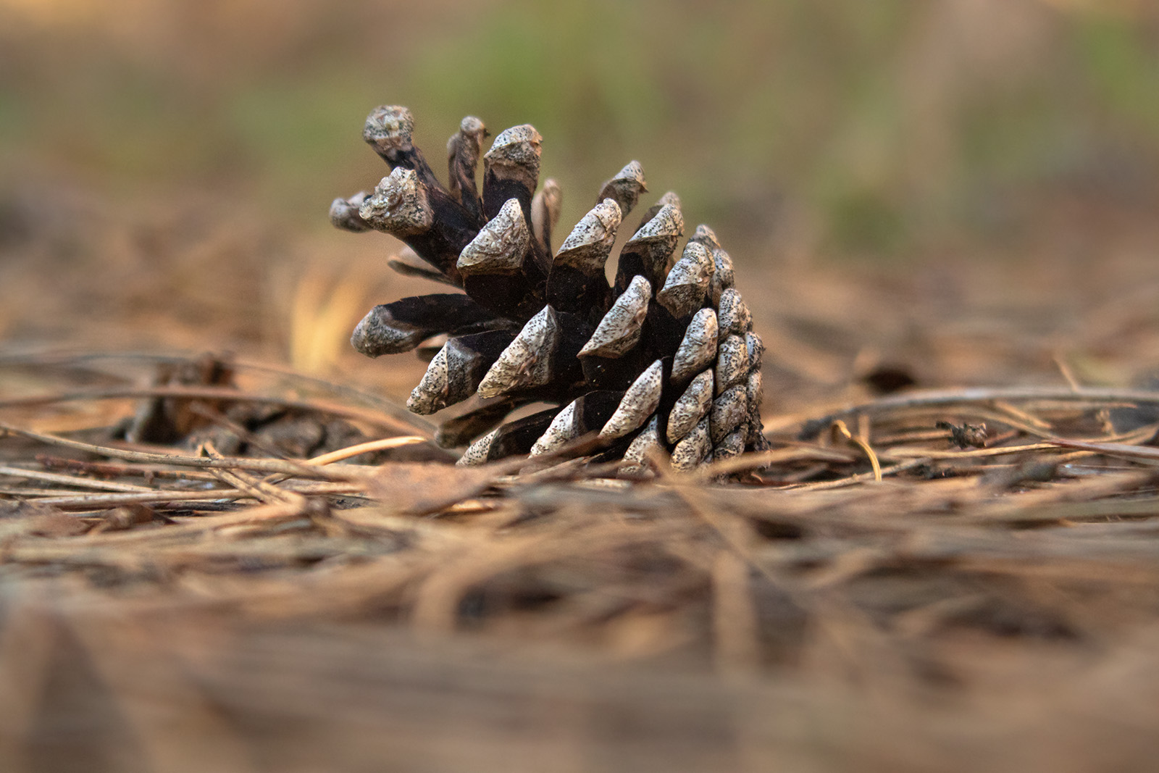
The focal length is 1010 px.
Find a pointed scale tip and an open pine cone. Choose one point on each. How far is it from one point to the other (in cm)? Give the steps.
Pointed scale tip: pixel (525, 357), depth ≈ 11.1 cm
Open pine cone: pixel (556, 308), depth ≈ 11.8 cm
Gap across the image ≈ 0.7 cm
Depth gap = 11.8 − 11.1 = 0.7 cm
Straight-line distance = √(gap across the image² + depth gap²) = √(0.7² + 0.7²) = 1.0 cm
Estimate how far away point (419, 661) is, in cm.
7.4
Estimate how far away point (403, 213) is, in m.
0.110
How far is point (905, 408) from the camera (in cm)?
14.7
